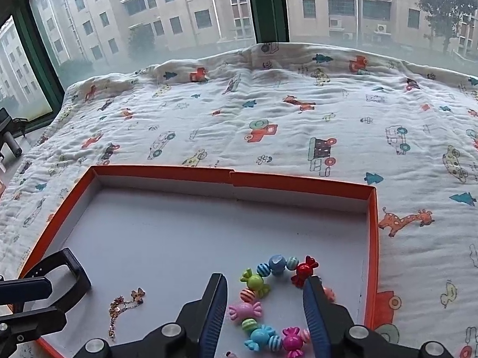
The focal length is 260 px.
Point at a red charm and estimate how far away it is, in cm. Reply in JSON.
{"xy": [305, 269], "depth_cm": 16.8}
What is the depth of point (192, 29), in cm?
39.0
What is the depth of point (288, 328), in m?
0.146
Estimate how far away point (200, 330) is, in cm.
7.3
